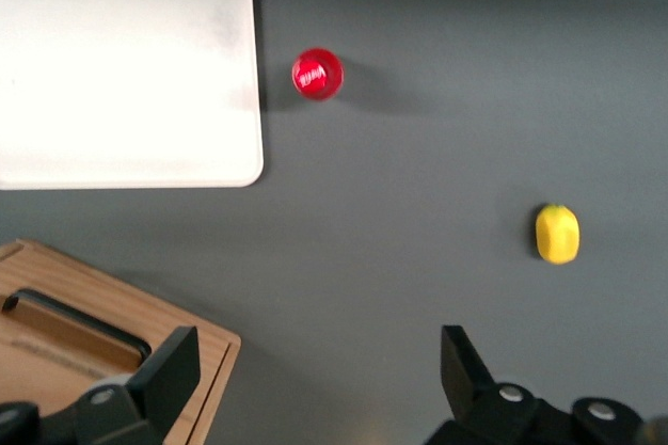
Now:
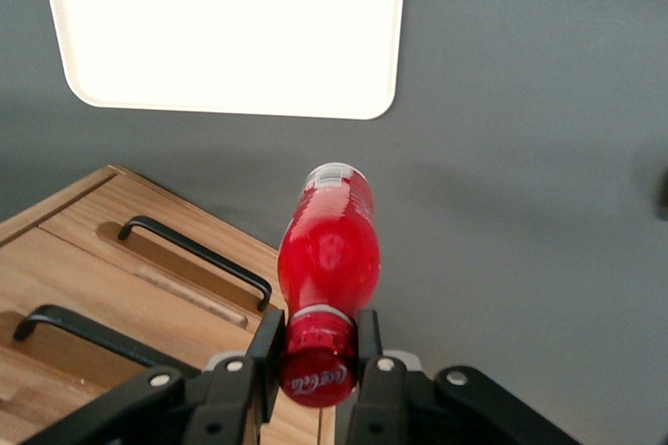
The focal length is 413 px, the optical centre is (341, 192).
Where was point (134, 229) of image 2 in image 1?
[21, 301]
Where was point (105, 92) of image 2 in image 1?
[10, 176]
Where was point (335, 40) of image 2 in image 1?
[207, 119]
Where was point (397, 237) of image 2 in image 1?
[291, 289]
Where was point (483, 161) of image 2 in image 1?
[358, 215]
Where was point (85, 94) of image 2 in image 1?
out of view
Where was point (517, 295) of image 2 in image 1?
[414, 337]
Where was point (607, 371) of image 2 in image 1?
hidden
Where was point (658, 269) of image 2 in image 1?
[544, 304]
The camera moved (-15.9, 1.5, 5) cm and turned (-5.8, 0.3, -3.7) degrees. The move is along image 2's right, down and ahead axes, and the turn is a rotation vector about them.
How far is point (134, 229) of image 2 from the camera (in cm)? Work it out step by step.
In image 1: (21, 301)
Lens distortion: small
Without the rotation = (21, 301) rotated by (5.8, -0.3, 3.7) degrees = (19, 237)
Shift in x = 19 − 134 = -115 px
Pixels from centre = 19 − 341 = -322 px
Depth = (focal length × move right − pixels from centre × move ahead) / shift = (413 × (-15.9) − (-322) × 5) / (-115) = (-6566.7 − (-1610)) / (-115) = -4956.7 / (-115) = 43.1 cm
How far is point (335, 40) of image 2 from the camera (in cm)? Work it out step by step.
In image 1: (207, 119)
Lens distortion: small
Without the rotation = (207, 119) rotated by (5.8, -0.3, 3.7) degrees = (208, 66)
Shift in x = 208 − 335 = -127 px
Pixels from centre = 208 − 341 = -133 px
Depth = (focal length × move right − pixels from centre × move ahead) / shift = (413 × (-15.9) − (-133) × 5) / (-127) = (-6566.7 − (-665)) / (-127) = -5901.7 / (-127) = 46.5 cm
